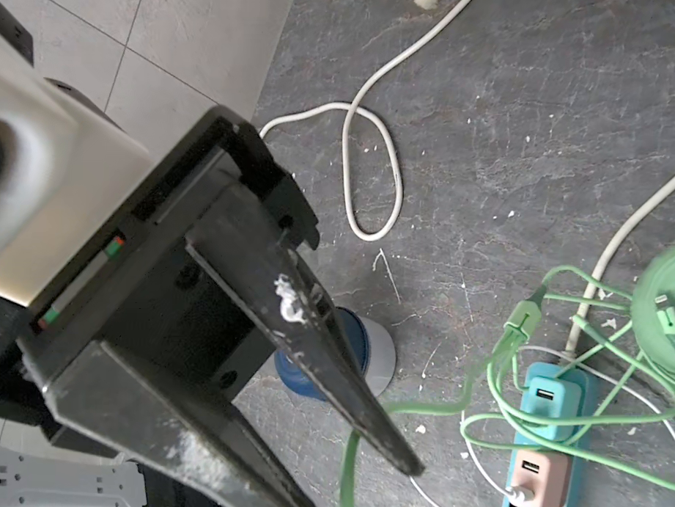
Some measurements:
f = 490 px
(1) How much extra depth does point (547, 61) have over point (500, 500) (centimeters)? A rough figure will do.
Solution: 8 cm
(2) If I'm looking through this camera, how far away is point (194, 76) (centimeters)? A rough figure will do.
Solution: 83 cm
(3) Find the distance between point (622, 211) and point (235, 76). Give it in centimeters. A rough figure will do.
Solution: 67 cm
(4) How much more distant than point (590, 369) is point (235, 76) (centimeters)? A rough figure will do.
Solution: 50 cm
(5) How far apart are point (194, 76) and point (547, 61) in real space, point to point (centimeters)? A rough figure will do.
Solution: 56 cm
(6) Calculate the distance from point (500, 500) to point (590, 369). Give it in centimeters. A rough figure will do.
Solution: 13 cm
(7) Distance of point (622, 211) from camera < 60 cm?
Solution: yes
